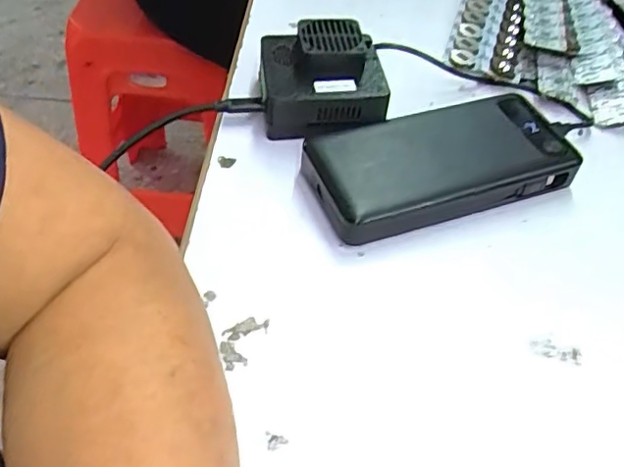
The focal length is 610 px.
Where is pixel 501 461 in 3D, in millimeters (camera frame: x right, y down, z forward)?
(83, 99, 264)

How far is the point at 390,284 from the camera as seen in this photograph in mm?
327

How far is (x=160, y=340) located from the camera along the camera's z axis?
221 millimetres

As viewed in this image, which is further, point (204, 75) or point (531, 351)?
point (204, 75)

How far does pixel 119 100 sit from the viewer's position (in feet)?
3.386

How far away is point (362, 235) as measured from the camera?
331 millimetres

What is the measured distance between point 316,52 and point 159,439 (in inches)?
10.55

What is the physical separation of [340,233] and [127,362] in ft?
0.506

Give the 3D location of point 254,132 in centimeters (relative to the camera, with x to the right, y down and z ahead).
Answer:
(-3.7, -6.5, 39.3)

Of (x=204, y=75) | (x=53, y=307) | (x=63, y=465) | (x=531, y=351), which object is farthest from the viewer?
(x=204, y=75)

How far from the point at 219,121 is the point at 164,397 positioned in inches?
8.90

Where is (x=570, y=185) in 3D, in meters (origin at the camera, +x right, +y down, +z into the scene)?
(0.162, -0.030, 0.379)

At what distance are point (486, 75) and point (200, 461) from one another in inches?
14.36

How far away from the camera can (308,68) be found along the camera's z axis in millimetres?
389

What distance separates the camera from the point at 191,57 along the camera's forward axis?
910 millimetres

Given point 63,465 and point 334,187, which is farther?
point 334,187

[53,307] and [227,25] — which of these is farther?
[227,25]

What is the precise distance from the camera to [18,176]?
0.680 feet

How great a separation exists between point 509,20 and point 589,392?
0.338 meters

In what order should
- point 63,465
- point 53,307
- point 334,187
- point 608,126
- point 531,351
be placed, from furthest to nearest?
point 608,126 > point 334,187 > point 531,351 > point 53,307 > point 63,465

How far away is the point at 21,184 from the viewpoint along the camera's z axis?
0.672 ft

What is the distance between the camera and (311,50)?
1.276 ft

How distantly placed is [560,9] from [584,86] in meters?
0.089
